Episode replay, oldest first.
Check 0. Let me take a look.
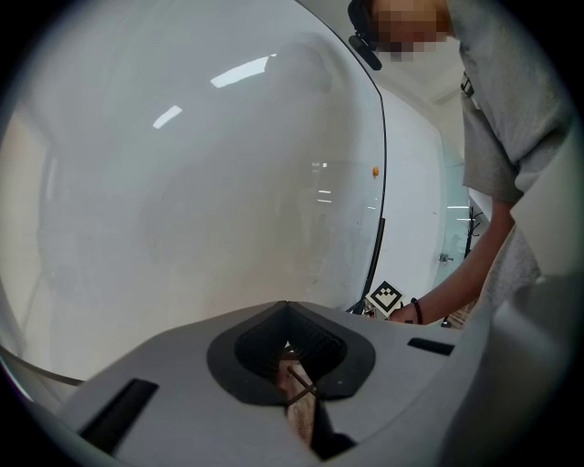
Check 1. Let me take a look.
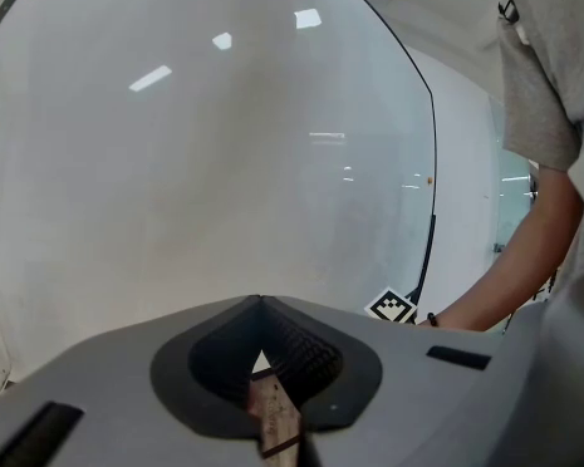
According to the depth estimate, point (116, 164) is twelve centimetres from the camera.
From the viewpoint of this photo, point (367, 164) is thirty-five centimetres away.
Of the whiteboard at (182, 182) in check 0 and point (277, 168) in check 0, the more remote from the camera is point (277, 168) in check 0.
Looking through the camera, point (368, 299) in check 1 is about forty-eight centimetres away.
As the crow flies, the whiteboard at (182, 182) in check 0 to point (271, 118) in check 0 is thirteen centimetres.
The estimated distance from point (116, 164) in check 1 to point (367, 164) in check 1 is forty centimetres.
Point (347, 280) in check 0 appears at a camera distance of thirty-five centimetres.
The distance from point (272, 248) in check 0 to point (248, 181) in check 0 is nine centimetres.
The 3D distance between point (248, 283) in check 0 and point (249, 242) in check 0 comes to five centimetres.
